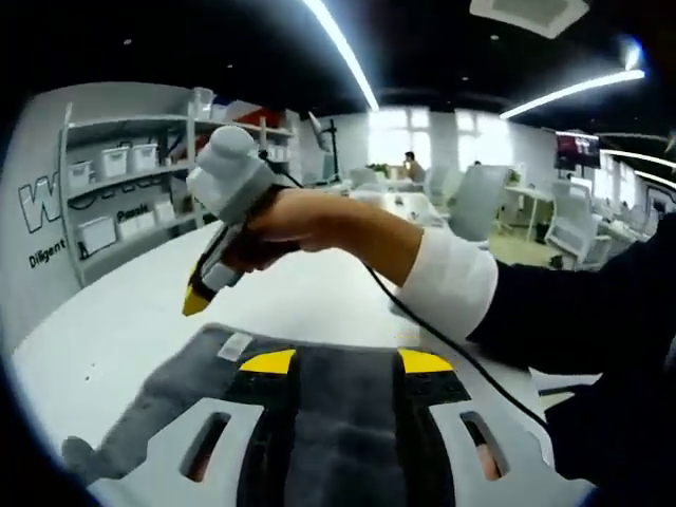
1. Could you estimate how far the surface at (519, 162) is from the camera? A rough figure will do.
About 398 cm from the camera.
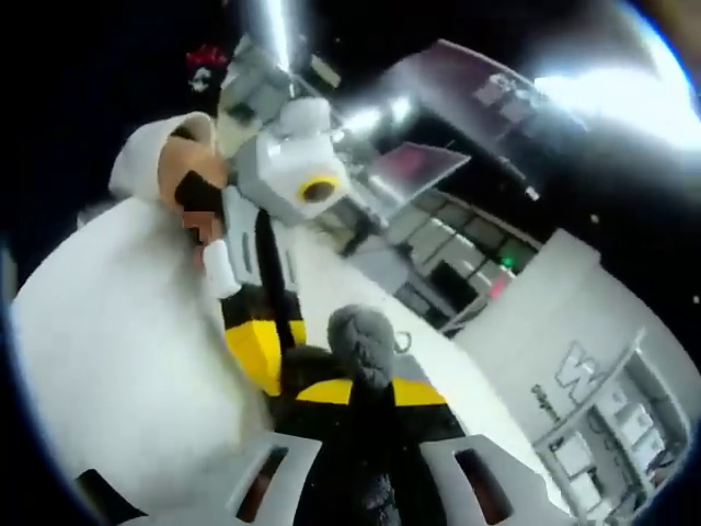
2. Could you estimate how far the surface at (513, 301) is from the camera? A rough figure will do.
About 225 cm from the camera.
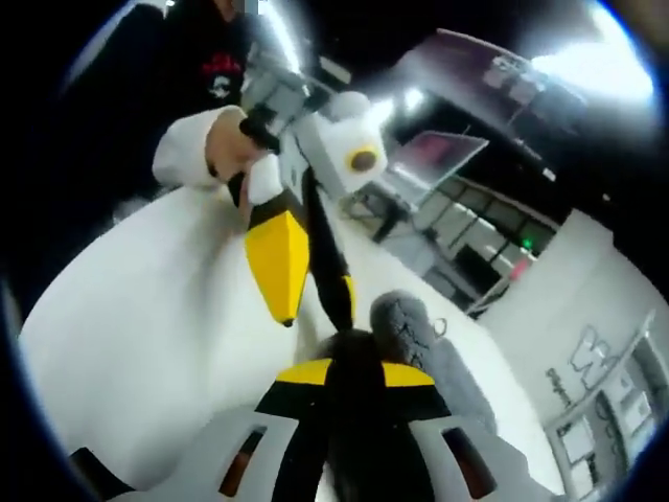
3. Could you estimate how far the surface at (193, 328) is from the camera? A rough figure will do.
About 10 cm from the camera.
